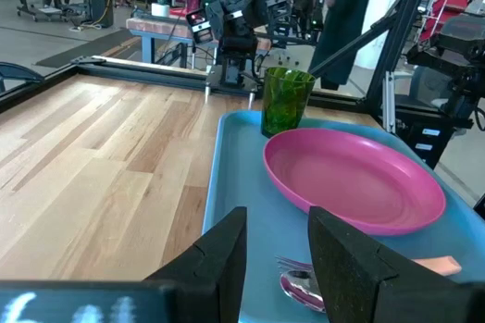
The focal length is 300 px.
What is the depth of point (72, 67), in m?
0.689
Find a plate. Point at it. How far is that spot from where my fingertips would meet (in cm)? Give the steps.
Where the fingertips would meet: at (281, 221), depth ~ 11.0 cm
Plate: at (354, 176), depth ~ 46.5 cm
Ahead = object depth - fingertip depth = 46.5 - 11.0 = 35.5 cm
Right of the fingertips ~ 14.6 cm
Down from the fingertips ~ -0.8 cm
Distance = sqrt(ahead**2 + right**2 + down**2) = sqrt(35.5**2 + 14.6**2 + (-0.8)**2) = 38.4 cm
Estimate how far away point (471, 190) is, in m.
2.464
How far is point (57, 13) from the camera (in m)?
5.181
